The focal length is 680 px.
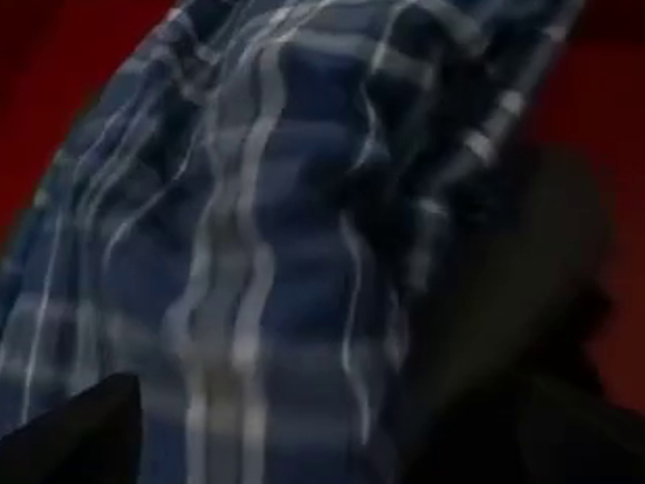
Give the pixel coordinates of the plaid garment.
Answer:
(266,263)

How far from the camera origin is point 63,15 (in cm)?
46.6

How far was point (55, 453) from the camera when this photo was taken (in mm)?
73

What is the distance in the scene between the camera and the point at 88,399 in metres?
0.091

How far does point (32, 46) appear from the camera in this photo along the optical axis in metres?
0.461

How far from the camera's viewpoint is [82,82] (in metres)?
0.439

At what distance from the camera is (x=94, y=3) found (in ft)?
1.501

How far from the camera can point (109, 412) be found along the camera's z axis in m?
0.087

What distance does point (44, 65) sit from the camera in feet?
1.493
